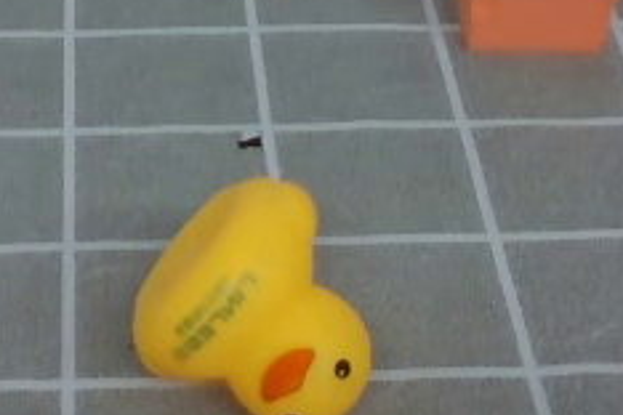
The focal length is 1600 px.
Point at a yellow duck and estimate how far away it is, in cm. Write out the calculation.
Pixel: (232, 307)
Edges: (165, 253), (372, 345)
Size in the image = sqrt((372 - 165)**2 + (345 - 253)**2) = 227 px
Physical size ~ 4.7 cm
Depth = focal length * physical size / size in the image = 1600 * 4.7 / 227 = 33.1 cm
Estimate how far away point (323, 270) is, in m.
0.364
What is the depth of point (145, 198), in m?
0.381
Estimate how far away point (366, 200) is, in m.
0.382
